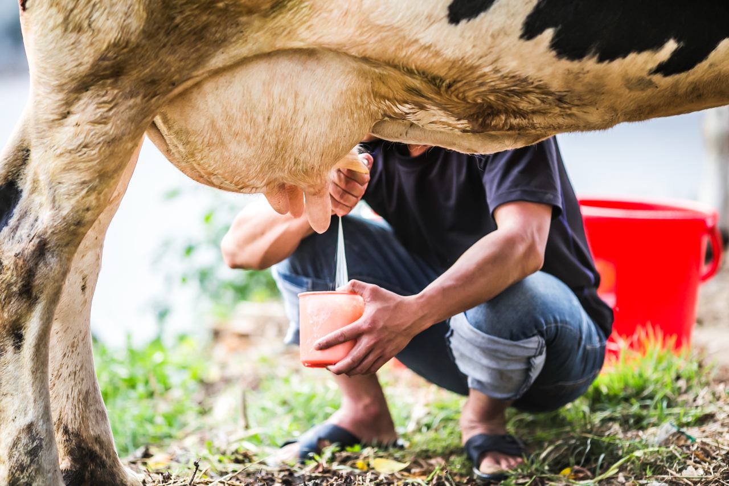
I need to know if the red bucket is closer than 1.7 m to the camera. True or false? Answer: false
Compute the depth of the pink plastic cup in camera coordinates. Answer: 1.75 m
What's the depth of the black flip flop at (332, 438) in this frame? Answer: 2.12 m
